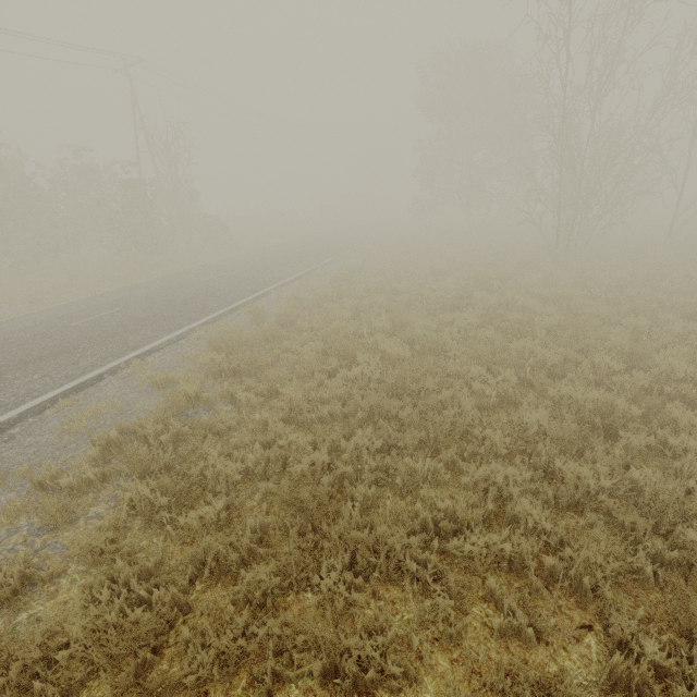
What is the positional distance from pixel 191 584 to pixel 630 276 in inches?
636

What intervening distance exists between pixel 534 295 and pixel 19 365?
1451 centimetres

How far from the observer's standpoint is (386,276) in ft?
49.3

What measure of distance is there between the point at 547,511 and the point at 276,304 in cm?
1043

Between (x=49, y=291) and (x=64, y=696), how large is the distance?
18234mm

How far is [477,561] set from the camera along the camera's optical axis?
3.53 meters

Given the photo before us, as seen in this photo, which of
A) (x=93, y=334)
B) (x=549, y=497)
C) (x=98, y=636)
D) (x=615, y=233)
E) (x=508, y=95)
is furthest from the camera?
(x=508, y=95)

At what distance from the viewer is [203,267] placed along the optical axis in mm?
19094

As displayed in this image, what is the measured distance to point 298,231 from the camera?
34469 mm

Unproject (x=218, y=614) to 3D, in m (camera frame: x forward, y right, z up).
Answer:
(3.42, -1.28, -2.62)

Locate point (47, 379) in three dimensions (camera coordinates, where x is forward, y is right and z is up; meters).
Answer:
(7.52, -6.49, -0.67)

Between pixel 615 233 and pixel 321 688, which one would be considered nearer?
pixel 321 688

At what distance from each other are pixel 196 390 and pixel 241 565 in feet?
11.5

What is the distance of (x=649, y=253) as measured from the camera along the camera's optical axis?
16.2 meters

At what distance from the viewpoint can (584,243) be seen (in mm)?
20125

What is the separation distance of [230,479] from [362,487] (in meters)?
1.80

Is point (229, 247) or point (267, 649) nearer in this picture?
point (267, 649)

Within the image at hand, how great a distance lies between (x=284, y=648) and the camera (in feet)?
10.1

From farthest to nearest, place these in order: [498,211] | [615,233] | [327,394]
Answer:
[498,211] → [615,233] → [327,394]

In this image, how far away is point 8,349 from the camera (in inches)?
356

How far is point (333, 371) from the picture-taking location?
775cm

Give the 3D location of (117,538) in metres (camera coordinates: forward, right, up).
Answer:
(4.14, -2.75, -2.26)
